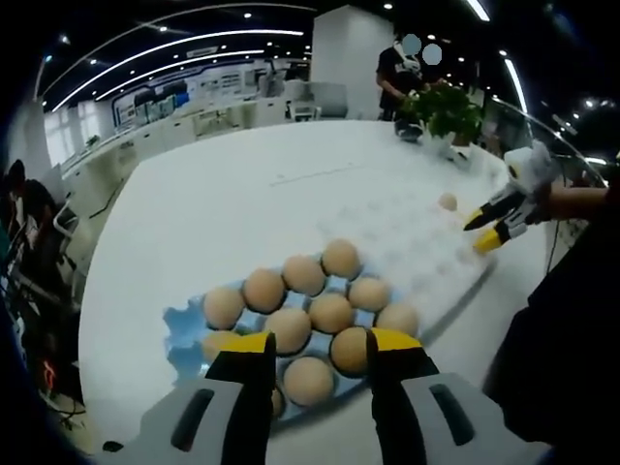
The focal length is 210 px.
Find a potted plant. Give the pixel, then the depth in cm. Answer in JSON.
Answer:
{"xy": [450, 114], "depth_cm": 56.2}

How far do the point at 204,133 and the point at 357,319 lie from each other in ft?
9.649

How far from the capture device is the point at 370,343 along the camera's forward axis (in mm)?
94

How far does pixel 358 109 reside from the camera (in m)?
2.436

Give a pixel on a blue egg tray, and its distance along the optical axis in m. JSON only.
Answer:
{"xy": [184, 324], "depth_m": 0.171}

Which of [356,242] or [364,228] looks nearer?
[356,242]

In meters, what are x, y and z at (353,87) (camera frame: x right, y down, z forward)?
(0.538, -2.200, 2.436)

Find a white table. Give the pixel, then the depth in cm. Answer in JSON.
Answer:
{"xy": [224, 203], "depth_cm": 37.6}

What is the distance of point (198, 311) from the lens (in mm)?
180

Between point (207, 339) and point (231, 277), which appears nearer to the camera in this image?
point (207, 339)

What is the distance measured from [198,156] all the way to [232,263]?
549 millimetres

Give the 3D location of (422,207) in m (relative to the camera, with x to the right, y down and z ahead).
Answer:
(0.198, -0.053, 0.345)

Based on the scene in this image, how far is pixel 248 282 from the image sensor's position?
19.0 cm

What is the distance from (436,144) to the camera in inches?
27.94

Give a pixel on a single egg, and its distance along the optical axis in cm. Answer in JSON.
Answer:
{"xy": [449, 201], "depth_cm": 34.2}

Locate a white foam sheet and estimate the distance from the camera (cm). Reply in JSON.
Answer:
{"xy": [416, 242], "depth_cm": 27.2}

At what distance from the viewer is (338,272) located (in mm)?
219

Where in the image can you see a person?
(395, 77)

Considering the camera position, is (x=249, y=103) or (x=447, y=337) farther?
(x=249, y=103)

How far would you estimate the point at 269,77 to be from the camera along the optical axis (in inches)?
99.63

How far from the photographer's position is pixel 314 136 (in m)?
0.752

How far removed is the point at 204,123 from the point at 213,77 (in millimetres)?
2772

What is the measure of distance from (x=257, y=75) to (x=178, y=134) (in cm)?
314.6
